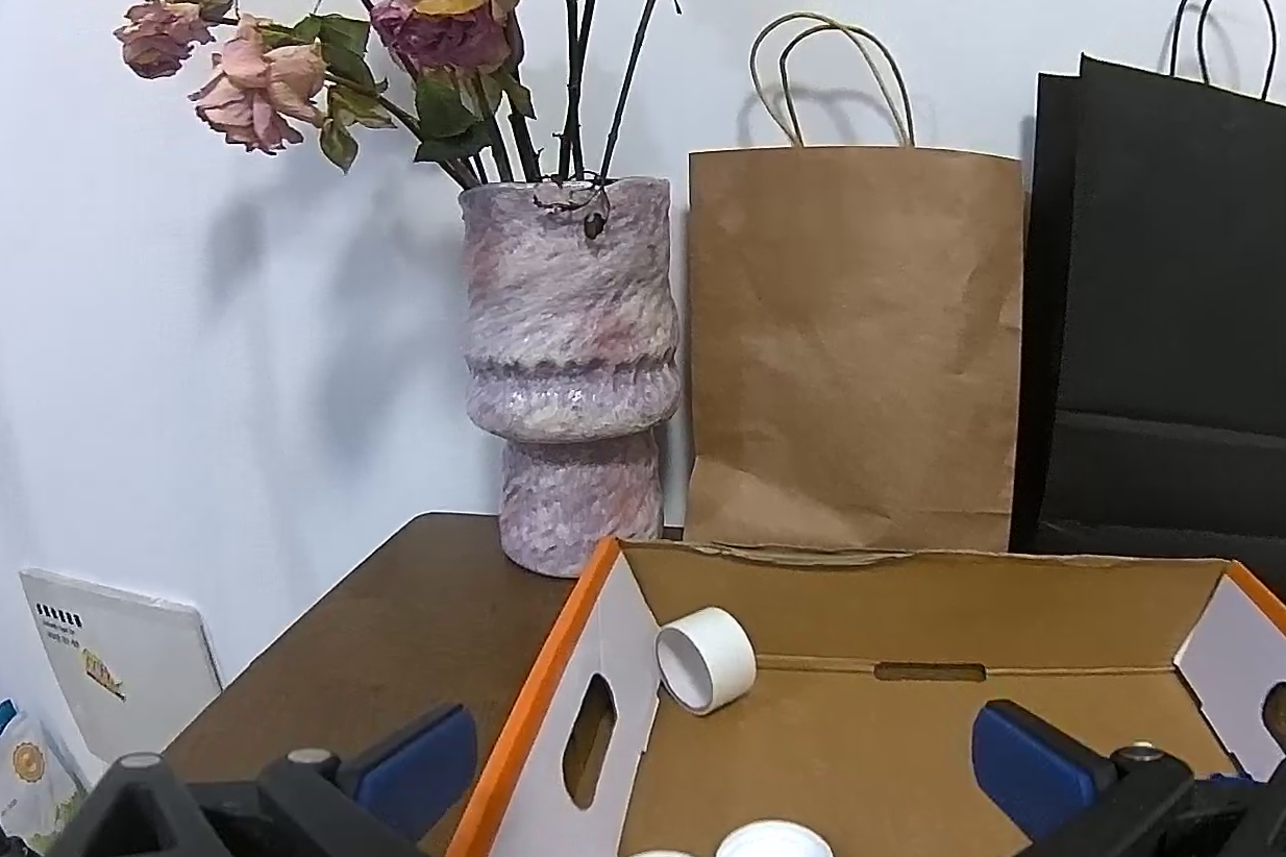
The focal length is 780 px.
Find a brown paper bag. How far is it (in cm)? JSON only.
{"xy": [855, 279], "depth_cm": 43.7}
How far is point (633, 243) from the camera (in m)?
0.41
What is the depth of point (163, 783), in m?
0.07
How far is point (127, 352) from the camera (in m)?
0.60
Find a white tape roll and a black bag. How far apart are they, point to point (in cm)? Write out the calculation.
White tape roll: at (705, 656), depth ≈ 33.5 cm
Black bag: at (1219, 251), depth ≈ 35.1 cm
Offset across the image ≈ 35.1 cm
Depth offset = 35.1 - 33.5 = 1.6 cm
Total distance = sqrt(offset across the image^2 + depth offset^2) = sqrt(35.1^2 + 1.6^2) = 35.1 cm
